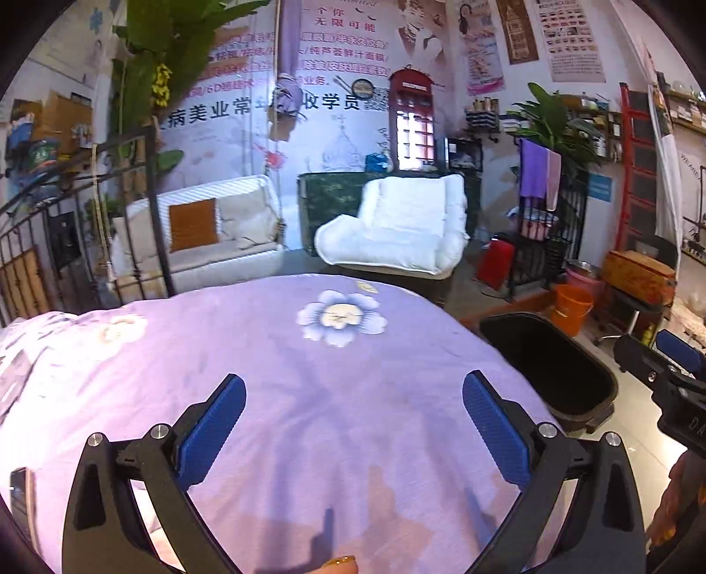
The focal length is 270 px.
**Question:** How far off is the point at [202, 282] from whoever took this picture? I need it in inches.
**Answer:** 50.1 in

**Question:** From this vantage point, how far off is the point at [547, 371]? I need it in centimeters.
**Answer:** 45.5 cm

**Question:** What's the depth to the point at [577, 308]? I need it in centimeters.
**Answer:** 125.5 cm

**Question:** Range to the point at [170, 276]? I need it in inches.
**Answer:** 31.5 in

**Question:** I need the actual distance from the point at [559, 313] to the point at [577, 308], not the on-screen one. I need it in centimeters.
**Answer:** 14.1 cm

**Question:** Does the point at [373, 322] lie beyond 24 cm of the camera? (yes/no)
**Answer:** yes

